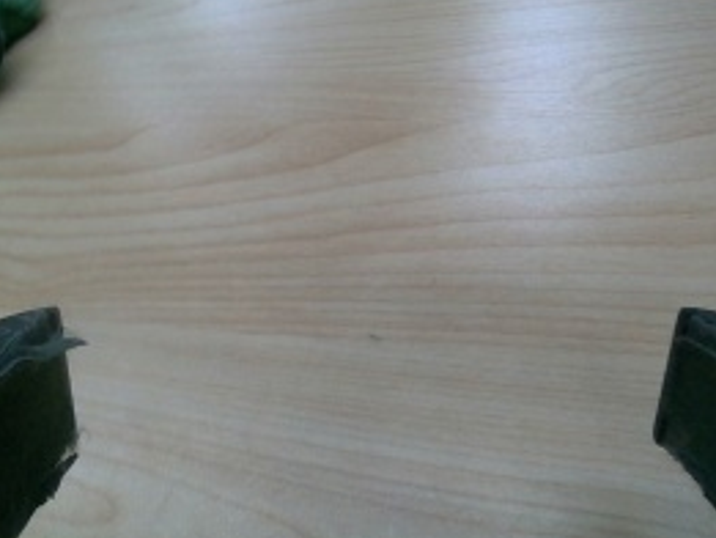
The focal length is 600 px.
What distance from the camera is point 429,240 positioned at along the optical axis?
0.160 meters

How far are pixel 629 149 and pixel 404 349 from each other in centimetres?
9.1

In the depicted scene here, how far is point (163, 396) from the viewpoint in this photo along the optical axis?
137 mm

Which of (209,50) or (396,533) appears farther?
(209,50)

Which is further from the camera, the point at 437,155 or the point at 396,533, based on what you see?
the point at 437,155

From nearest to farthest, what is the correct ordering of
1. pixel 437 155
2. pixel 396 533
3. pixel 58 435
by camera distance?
pixel 58 435 → pixel 396 533 → pixel 437 155

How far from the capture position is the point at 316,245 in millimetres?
164

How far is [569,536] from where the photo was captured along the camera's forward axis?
0.354ft

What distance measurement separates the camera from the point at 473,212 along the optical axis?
0.165 meters

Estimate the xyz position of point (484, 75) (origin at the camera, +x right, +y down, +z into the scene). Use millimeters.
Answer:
(42, -65, 208)

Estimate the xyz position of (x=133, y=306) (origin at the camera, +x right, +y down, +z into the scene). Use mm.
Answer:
(-61, 10, 157)

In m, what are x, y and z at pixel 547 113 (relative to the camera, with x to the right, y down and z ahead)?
(0.058, -0.048, 0.190)

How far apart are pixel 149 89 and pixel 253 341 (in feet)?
0.451

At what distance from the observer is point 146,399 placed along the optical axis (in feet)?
0.450

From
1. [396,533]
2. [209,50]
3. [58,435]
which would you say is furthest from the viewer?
[209,50]

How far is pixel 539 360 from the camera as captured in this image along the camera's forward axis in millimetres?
132

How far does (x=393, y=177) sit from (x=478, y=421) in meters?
0.081

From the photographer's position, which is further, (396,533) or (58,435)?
(396,533)

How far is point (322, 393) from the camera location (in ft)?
0.436

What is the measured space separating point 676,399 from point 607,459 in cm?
3.6

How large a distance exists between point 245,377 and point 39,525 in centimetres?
5.3

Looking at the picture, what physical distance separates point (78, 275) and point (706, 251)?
0.541ft

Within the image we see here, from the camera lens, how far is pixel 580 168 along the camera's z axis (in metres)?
0.171
